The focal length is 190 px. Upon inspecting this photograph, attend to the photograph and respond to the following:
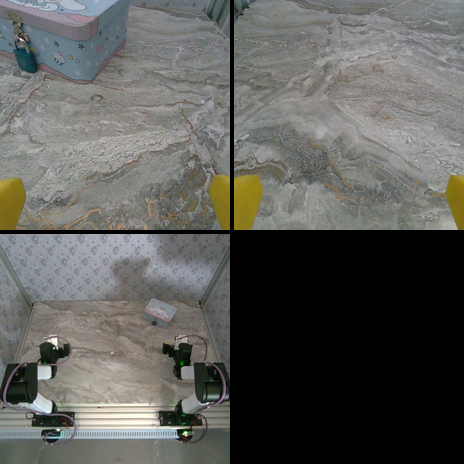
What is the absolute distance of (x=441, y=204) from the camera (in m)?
0.139

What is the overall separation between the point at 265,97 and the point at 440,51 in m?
0.231

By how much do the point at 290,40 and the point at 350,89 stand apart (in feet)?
0.452

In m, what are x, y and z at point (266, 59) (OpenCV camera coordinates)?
(-0.112, -0.075, 0.253)

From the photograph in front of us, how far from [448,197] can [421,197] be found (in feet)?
0.181

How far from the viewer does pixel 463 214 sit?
0.080 m

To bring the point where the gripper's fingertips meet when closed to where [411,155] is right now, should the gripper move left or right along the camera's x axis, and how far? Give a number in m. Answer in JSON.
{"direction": "right", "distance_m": 0.052}

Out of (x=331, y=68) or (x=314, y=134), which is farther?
(x=331, y=68)

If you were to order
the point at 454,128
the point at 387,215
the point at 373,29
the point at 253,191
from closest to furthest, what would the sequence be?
1. the point at 253,191
2. the point at 387,215
3. the point at 454,128
4. the point at 373,29

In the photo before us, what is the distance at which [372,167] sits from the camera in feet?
0.519

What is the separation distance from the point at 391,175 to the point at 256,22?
326mm

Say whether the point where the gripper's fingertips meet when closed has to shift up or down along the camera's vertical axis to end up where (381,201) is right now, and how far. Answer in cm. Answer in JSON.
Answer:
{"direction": "down", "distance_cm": 3.0}

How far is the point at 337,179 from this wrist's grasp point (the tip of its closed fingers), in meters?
0.064

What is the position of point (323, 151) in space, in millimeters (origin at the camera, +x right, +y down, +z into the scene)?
(-23, 33, 169)

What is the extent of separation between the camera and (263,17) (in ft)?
1.067

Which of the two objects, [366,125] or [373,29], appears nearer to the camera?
[366,125]

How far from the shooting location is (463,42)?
0.263 m

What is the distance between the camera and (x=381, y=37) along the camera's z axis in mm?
276

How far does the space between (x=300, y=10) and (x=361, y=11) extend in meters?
0.110

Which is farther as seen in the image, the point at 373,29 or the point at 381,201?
the point at 373,29

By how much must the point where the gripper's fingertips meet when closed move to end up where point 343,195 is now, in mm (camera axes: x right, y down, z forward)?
(-7, 28, 53)

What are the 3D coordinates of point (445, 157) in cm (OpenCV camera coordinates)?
(8.4, 3.7, 16.1)

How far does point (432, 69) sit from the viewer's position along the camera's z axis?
23.0cm

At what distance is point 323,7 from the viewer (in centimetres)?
33.9

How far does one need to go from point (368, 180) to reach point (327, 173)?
3.4 cm

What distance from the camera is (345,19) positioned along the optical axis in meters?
0.310

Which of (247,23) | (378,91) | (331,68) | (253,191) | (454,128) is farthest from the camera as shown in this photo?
(247,23)
